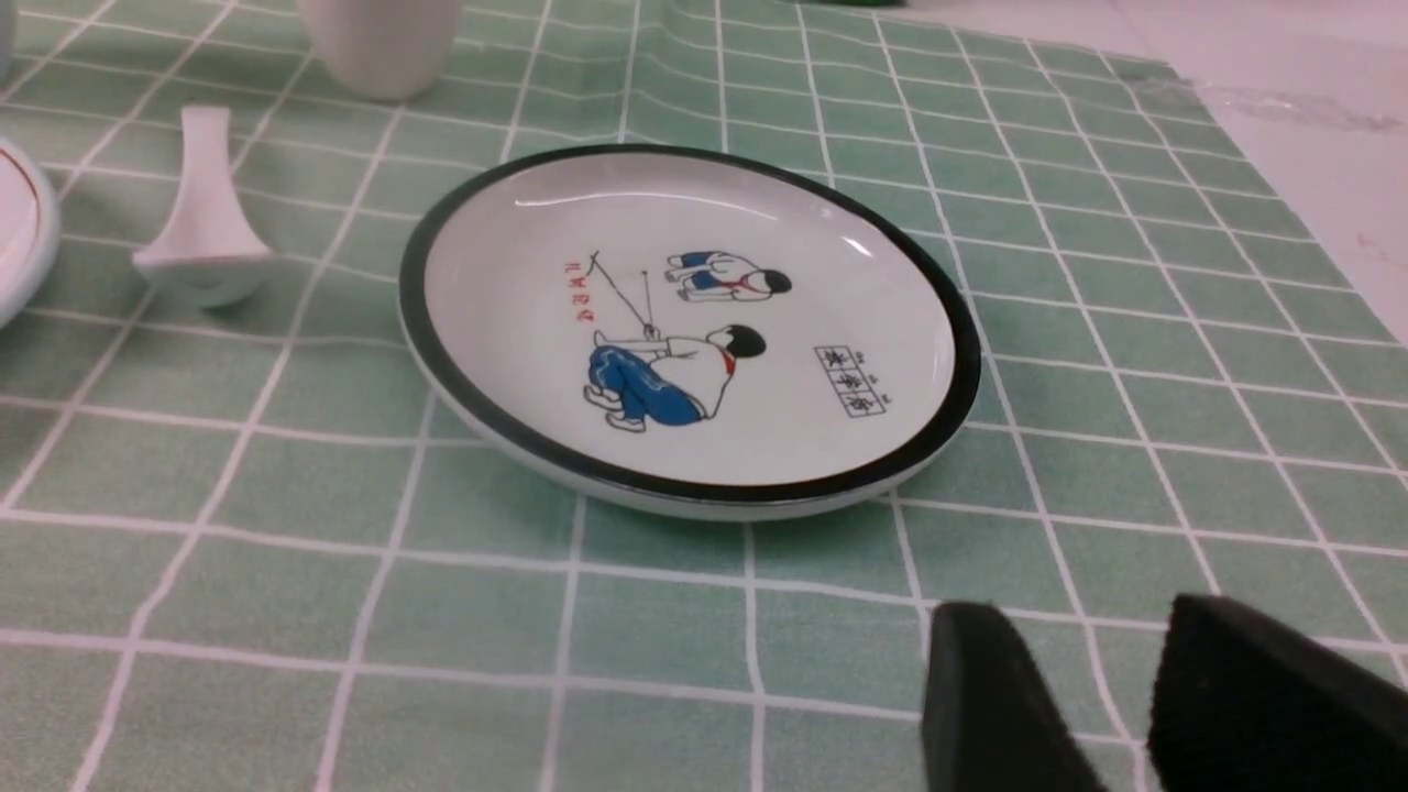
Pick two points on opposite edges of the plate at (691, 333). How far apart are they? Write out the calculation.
Actual size ≈ 18.9 cm
Edges: (400, 279), (975, 387)
Size in the image = √((975 − 400)² + (387 − 279)²) = 585 px
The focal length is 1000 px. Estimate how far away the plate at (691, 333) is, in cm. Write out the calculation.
Distance = focal length × actual size / size in the image = 1000 × 18.9 / 585 = 32.3 cm
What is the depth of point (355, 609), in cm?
24.9
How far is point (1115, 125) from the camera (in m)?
0.564
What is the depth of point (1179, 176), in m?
0.530
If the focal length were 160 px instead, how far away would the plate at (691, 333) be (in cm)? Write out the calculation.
Distance = focal length × actual size / size in the image = 160 × 18.9 / 585 = 5.2 cm
